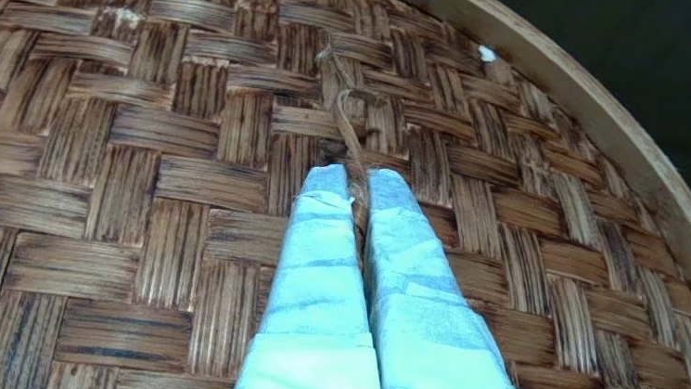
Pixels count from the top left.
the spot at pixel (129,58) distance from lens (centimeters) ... 17
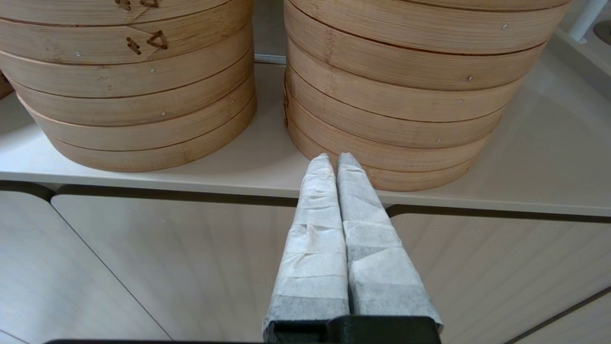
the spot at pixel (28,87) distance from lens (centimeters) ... 28
